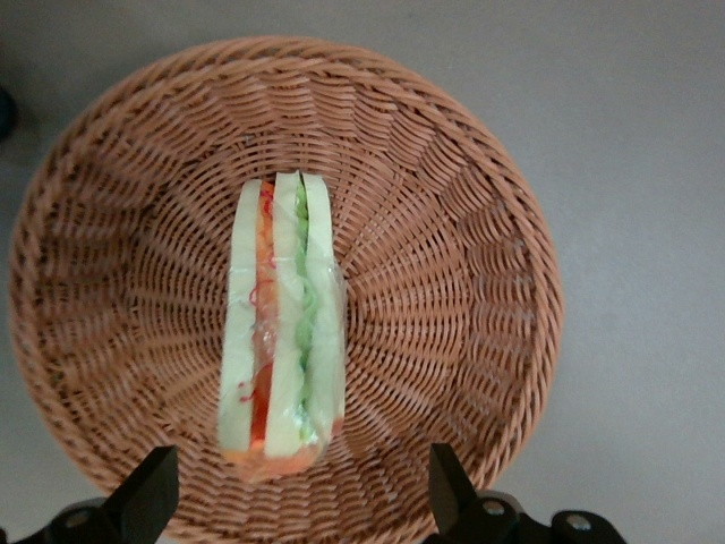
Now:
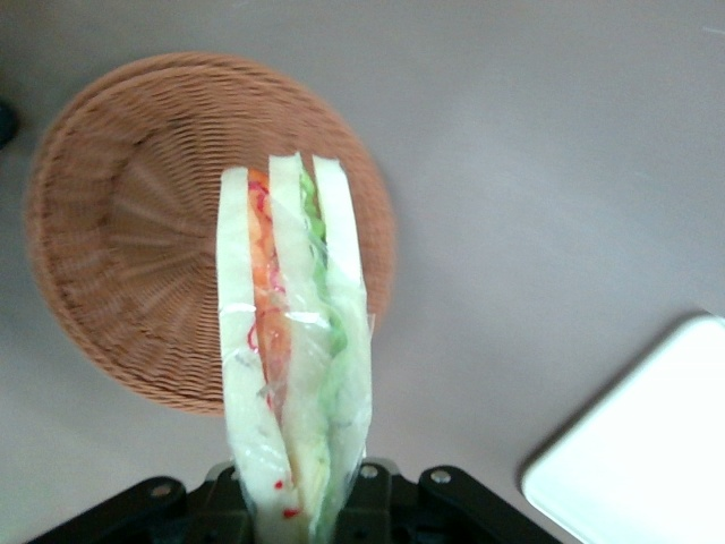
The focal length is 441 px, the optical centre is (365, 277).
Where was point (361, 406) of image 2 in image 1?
moved
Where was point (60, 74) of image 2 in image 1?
[82, 56]
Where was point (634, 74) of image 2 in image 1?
out of view
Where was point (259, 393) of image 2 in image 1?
moved
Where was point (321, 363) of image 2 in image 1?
moved
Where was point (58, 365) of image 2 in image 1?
[31, 452]
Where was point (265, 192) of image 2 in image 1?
moved
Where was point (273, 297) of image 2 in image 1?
moved
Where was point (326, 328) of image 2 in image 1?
moved
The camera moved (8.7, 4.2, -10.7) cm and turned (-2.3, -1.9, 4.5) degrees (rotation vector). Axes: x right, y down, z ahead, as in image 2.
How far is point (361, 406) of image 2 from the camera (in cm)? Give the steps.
In image 1: it moved, so can't triangulate
Depth by eye ≈ 12.5 cm
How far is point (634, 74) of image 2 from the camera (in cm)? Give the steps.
In image 1: out of view, so can't triangulate
Depth by eye ≈ 36.3 cm
